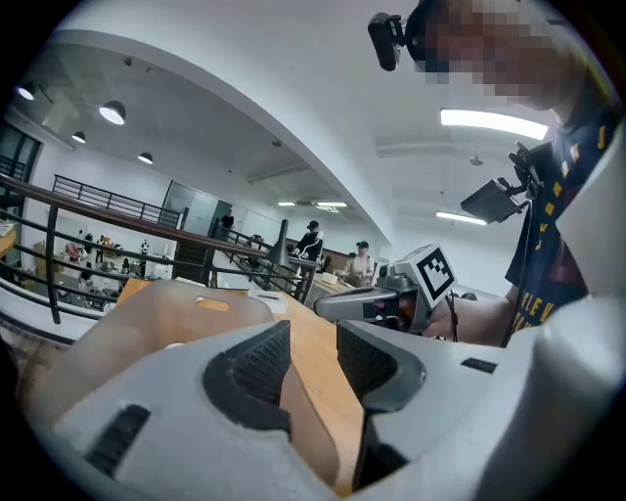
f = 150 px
Of the spot at pixel [432, 184] and the spot at pixel [341, 299], is the latter farther from the camera? -> No
Camera-to-spot at pixel [216, 154] range, in meters? -> 3.76 m
What's the camera depth reading for the spot at pixel [422, 254], in meters? -> 0.16 m
